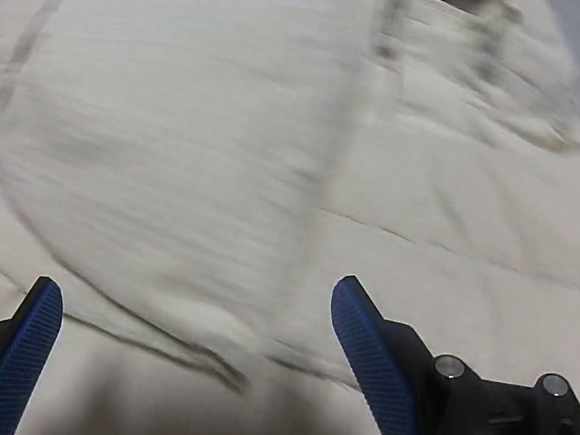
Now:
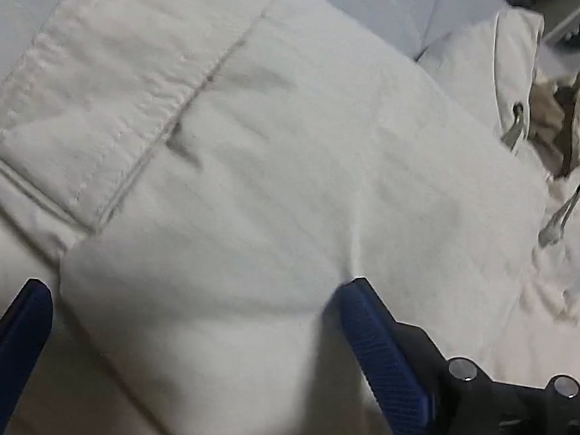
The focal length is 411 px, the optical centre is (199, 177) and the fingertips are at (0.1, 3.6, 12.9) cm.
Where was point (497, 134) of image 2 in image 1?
[383, 4]
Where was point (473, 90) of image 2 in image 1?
out of view
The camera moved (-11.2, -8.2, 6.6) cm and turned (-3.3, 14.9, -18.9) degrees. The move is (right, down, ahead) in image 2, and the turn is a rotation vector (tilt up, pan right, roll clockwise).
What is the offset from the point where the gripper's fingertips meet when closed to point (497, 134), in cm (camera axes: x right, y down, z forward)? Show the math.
Match in image 1: (383, 4)
Lens distortion: too large to triangulate
Depth by eye ≈ 24.7 cm
Right of the camera ≈ 22.4 cm
Down from the camera ≈ -3.2 cm
From the fingertips = (right, down, depth) - fingertips = (22.4, -3.2, 24.7) - (0.1, 3.6, 12.9) = (22.3, -6.8, 11.8) cm
Would the fingertips close on that exact spot? no
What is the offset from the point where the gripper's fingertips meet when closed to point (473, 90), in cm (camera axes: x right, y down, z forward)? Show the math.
Match in image 1: out of view, so can't triangulate
Depth by eye ≈ 26.0 cm
Right of the camera ≈ 21.2 cm
Down from the camera ≈ -6.7 cm
From the fingertips = (right, down, depth) - fingertips = (21.2, -6.7, 26.0) - (0.1, 3.6, 12.9) = (21.1, -10.3, 13.1) cm
Would the fingertips close on that exact spot? no
